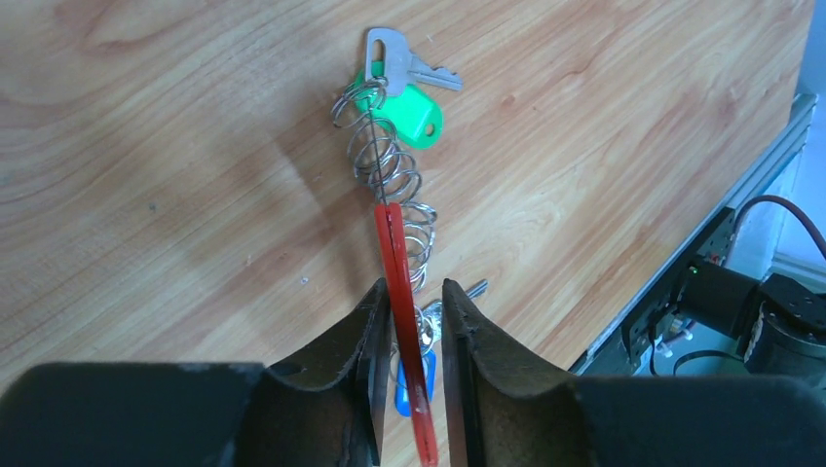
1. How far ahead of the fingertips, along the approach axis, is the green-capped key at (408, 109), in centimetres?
approximately 7.2 cm
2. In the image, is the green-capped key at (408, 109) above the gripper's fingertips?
yes
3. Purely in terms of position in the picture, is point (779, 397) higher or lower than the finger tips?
lower
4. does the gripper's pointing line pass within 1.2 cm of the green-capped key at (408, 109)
no
